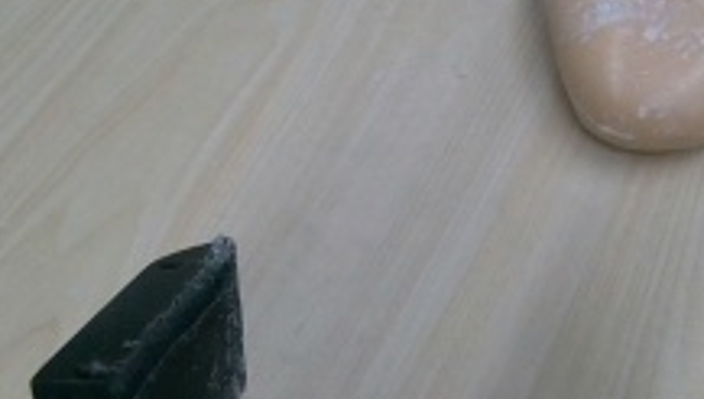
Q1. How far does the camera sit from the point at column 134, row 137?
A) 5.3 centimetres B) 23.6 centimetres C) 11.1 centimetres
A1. B

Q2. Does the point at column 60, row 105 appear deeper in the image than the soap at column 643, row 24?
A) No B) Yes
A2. B

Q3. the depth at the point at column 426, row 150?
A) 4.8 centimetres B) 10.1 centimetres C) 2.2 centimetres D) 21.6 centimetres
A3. D

